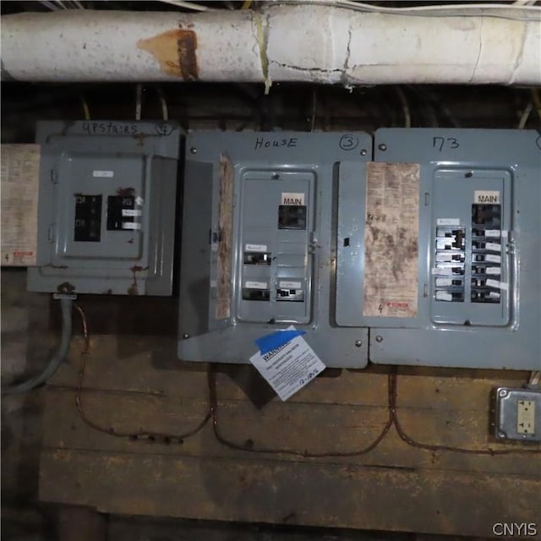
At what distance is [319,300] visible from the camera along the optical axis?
1153mm

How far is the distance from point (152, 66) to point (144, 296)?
66 centimetres

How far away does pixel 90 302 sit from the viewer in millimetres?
1384

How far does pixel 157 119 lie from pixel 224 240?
0.51m

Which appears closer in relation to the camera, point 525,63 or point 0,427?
point 525,63

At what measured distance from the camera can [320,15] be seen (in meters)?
1.01

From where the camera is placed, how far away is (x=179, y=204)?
1283mm

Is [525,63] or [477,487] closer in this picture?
[525,63]

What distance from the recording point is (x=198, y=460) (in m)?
1.33

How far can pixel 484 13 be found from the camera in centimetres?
101

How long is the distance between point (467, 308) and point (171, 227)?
0.79m

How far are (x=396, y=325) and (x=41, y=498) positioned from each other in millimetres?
1167

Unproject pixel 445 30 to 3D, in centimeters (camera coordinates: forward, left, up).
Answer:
(102, -40, 54)

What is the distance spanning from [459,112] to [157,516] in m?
1.52

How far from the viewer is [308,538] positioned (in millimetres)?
1355

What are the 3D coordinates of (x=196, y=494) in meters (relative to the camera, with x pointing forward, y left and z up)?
(1.33, 0.22, -0.66)

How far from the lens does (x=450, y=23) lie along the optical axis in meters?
1.02

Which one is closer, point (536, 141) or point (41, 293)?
point (536, 141)

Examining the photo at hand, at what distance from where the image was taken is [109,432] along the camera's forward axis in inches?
53.2

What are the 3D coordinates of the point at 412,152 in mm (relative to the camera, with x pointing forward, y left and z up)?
(1143, -363, 300)

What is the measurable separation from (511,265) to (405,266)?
0.86 feet
